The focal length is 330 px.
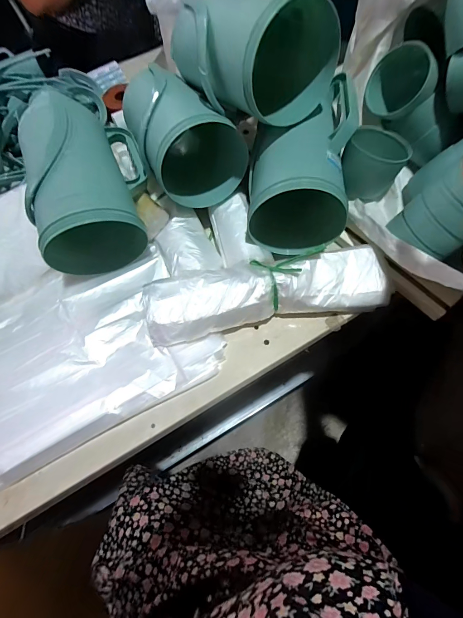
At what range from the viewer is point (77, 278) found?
59.5 centimetres

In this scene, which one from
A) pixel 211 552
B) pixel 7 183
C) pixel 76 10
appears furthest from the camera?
pixel 76 10

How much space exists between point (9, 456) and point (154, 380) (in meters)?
0.232

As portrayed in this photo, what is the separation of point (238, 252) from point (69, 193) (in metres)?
0.296

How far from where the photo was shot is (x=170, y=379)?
1.692 feet

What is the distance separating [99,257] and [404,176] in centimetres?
56.8

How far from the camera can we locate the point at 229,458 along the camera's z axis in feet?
2.363

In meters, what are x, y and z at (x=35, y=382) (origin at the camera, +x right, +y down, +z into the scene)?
(-0.314, 0.117, 0.520)

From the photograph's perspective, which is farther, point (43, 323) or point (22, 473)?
point (43, 323)

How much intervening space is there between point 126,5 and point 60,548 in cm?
152.0

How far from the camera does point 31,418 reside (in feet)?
1.634

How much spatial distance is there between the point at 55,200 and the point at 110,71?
634 mm

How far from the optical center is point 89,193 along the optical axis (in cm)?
54.3

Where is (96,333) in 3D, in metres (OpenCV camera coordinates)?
(-0.226, 0.041, 0.545)

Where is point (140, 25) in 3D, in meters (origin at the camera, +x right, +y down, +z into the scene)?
(-0.325, -1.008, 1.159)

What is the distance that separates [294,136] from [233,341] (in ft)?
1.148

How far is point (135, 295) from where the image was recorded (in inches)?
22.66

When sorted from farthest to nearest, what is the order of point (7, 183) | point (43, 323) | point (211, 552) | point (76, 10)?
1. point (76, 10)
2. point (7, 183)
3. point (43, 323)
4. point (211, 552)

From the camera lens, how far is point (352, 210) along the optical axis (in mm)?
585

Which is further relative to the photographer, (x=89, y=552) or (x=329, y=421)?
(x=329, y=421)

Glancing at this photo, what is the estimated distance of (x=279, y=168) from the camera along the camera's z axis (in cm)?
52.8

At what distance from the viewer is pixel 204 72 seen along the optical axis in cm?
49.9

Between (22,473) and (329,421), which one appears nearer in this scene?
(22,473)
